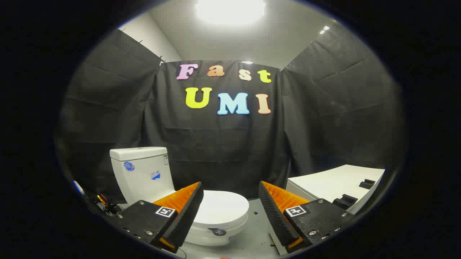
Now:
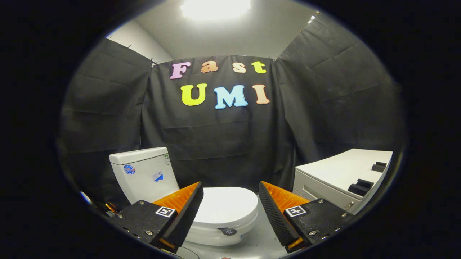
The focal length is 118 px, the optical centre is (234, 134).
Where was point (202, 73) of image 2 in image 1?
[208, 76]
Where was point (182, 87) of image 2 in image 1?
[187, 89]
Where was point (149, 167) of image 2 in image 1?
[148, 165]
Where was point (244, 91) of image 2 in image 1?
[247, 99]
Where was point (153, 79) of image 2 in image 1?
[160, 77]
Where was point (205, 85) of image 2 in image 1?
[210, 89]
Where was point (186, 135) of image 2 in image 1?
[186, 136]
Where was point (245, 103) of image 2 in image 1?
[247, 111]
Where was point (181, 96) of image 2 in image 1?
[185, 98]
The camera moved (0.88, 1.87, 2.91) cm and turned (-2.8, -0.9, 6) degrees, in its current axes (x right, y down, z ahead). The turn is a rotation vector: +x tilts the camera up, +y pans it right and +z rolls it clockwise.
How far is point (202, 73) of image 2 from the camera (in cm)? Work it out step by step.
Same point in image 1: (208, 76)
Lens distortion: too large to triangulate
Estimated depth ≈ 140.1 cm
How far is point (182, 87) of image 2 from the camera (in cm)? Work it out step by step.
Same point in image 1: (187, 89)
Lens distortion: too large to triangulate
Estimated depth ≈ 130.5 cm
